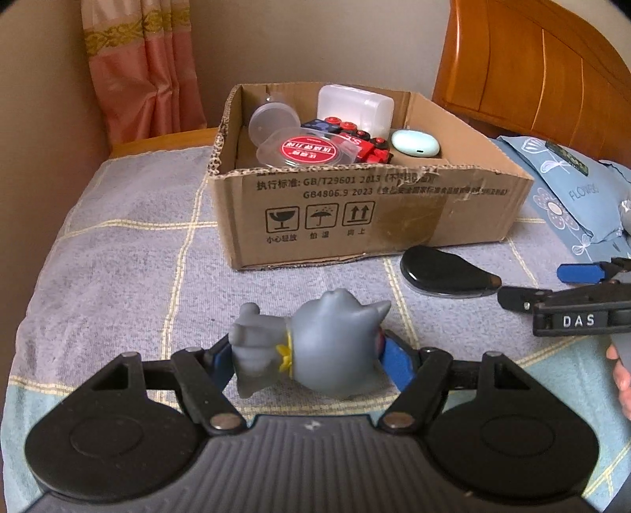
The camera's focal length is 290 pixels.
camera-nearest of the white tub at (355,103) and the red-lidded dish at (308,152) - the red-lidded dish
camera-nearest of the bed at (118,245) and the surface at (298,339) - the surface at (298,339)
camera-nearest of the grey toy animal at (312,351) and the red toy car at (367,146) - the grey toy animal
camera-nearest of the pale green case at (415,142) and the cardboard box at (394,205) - the cardboard box
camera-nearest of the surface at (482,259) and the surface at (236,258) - the surface at (236,258)
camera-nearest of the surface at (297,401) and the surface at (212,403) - the surface at (212,403)
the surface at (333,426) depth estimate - 5.8 cm
